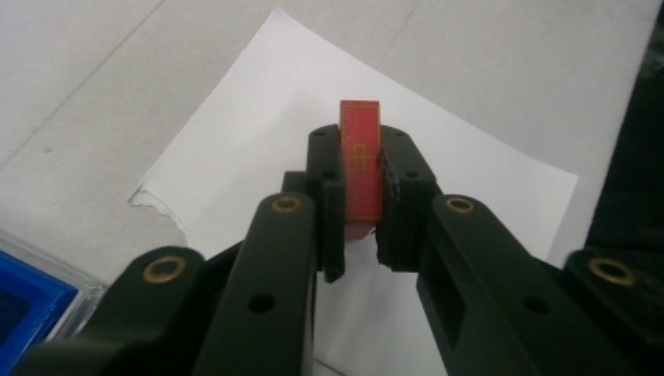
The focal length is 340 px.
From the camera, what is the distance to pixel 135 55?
0.440ft

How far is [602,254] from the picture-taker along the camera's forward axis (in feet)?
0.22

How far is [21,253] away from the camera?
0.348 ft

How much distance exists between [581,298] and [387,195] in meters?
0.05

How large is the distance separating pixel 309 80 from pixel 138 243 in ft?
0.29

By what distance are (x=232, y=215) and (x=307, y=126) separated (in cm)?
4.5

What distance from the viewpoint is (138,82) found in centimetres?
13.1

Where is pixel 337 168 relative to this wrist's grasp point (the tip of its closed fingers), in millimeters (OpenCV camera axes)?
(-3, -1, -16)

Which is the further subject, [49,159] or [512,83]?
[512,83]

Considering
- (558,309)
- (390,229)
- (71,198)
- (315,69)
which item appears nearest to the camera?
(558,309)

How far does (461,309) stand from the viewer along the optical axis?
7.4 cm

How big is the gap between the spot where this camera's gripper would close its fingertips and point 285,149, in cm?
3.4

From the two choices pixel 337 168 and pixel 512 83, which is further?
pixel 512 83

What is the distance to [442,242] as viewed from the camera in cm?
7.4

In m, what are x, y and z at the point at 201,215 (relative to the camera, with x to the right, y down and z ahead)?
(-0.046, 0.010, 0.120)

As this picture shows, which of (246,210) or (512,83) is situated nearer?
(246,210)

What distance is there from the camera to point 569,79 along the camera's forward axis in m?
0.16

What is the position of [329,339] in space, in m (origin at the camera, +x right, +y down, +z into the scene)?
(-0.001, 0.051, 0.115)

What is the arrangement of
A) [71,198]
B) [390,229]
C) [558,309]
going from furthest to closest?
[71,198], [390,229], [558,309]

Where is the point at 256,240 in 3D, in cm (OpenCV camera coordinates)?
(-1.5, 1.0, 6.8)

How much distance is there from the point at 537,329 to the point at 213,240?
0.327ft

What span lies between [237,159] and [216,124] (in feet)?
0.05

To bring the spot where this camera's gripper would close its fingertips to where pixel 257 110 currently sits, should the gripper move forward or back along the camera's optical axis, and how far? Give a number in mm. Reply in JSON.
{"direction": "forward", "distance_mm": 26}

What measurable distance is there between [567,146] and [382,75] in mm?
86

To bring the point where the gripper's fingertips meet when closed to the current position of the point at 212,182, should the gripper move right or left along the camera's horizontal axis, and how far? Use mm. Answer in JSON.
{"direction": "left", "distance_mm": 48}

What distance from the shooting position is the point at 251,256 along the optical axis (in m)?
0.06

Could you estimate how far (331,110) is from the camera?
13.8 centimetres
